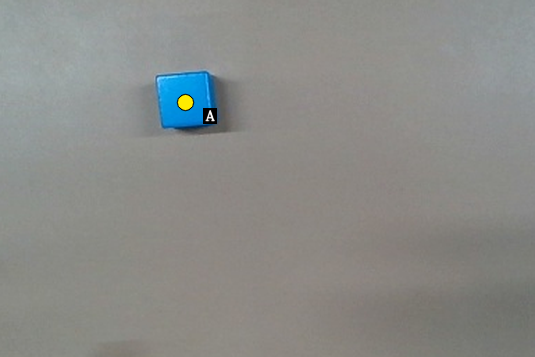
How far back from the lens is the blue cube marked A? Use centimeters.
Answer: 50.7 cm
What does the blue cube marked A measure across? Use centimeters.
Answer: 5.2 cm
